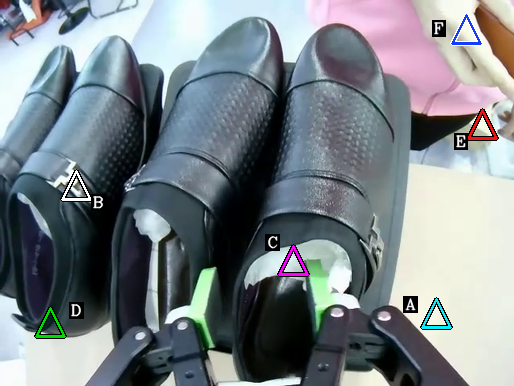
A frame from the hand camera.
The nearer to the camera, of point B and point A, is point B.
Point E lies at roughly 0.994 m from the camera.
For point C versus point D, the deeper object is point D.
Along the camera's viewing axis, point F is 0.162 m out.
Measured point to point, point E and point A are 1.172 m apart.
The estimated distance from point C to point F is 0.225 m.
